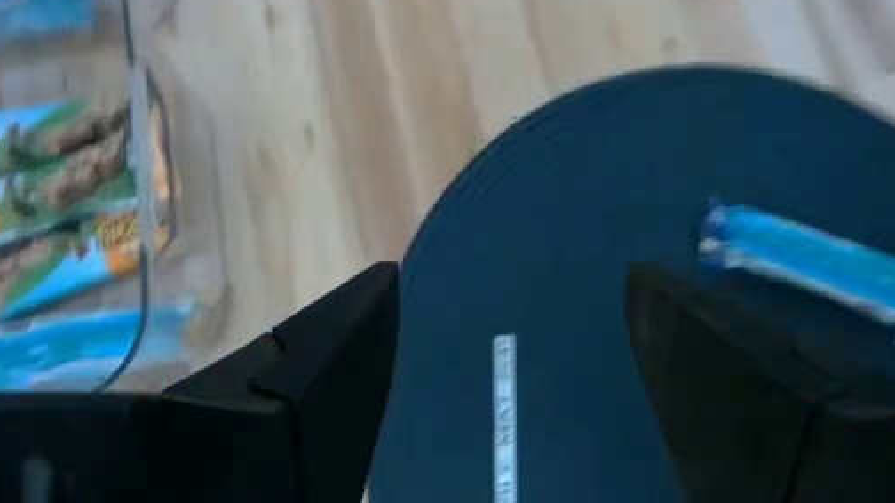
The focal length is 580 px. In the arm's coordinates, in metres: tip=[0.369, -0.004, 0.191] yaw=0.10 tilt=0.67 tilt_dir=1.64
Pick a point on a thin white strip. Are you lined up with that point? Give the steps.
Thin white strip: at (503, 395)
Where the gripper would land if lowered straight down: (475, 345)
Error right in the picture ≈ 0.014 m
Error up in the picture ≈ -0.024 m
Picture right, in the arm's axes = (cos(yaw), sin(yaw)) = (cos(0.10), sin(0.10)) = (0.995, 0.100)
Picture up, in the arm's axes = (-sin(yaw), cos(yaw)) = (-0.100, 0.995)
Move = error right × picture right + error up × picture up = 0.014 × (0.995, 0.100) + (-0.024) × (-0.100, 0.995) = (0.016, -0.022) m
Target = tip + move = (0.369, -0.004) + (0.016, -0.022) = (0.385, -0.026) m
Length of the move = √(0.016² + (-0.022)²) = 0.027 m
Lined up (within 0.02 m)? 0.027 ≥ 0.02, so no
